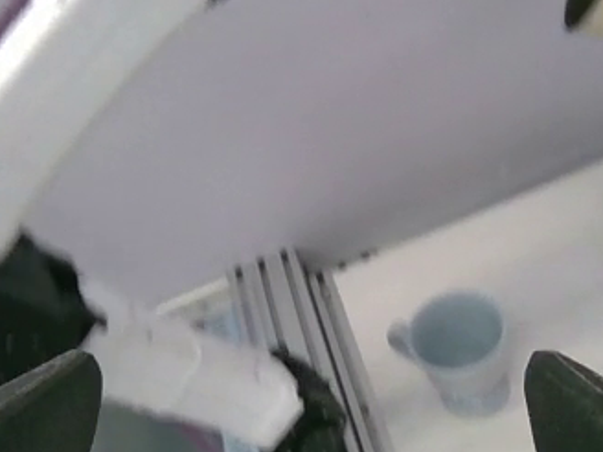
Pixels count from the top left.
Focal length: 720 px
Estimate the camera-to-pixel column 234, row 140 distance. ~77.0 centimetres
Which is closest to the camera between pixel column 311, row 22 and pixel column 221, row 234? Pixel column 311, row 22
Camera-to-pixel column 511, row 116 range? ~82.3 centimetres
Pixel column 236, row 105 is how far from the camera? ~74.3 centimetres
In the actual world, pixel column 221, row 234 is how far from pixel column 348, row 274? ~15.5 centimetres
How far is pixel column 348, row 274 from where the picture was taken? ~82.6 centimetres
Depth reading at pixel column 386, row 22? ~71.9 centimetres
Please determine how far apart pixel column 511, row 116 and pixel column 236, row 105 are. ~31.7 centimetres
